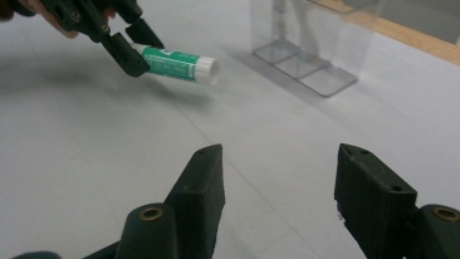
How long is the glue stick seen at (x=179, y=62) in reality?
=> It's 0.069 metres long.
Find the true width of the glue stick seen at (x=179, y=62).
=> About 0.024 metres across.
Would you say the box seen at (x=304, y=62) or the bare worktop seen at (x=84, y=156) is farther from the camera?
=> It's the box.
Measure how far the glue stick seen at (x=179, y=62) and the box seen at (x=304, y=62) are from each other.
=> Roughly 0.124 metres.
